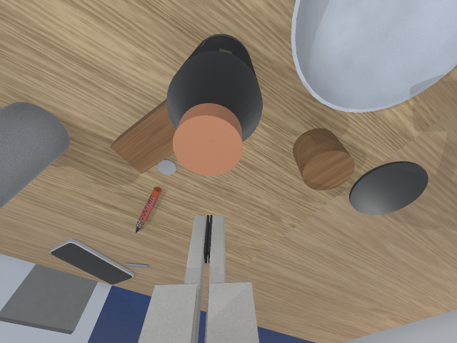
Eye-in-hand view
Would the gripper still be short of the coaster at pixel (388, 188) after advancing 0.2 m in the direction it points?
no
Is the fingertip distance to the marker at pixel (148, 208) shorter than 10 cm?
no
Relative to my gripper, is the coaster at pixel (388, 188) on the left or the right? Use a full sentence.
Compared with the jaws, the coaster at pixel (388, 188) is off to the right.
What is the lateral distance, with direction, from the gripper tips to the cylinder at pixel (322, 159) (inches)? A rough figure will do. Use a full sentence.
The lateral shift required before the jaws line up with the cylinder at pixel (322, 159) is 4 in to the right.
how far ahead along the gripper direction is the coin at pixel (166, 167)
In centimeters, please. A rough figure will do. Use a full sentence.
Along where the gripper points, the separation between its tips and the coin at pixel (166, 167) is 14 cm.
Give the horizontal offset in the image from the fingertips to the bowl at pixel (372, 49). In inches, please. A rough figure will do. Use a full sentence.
Relative to the jaws, the side-to-side position of the bowl at pixel (372, 49) is 6 in to the right.
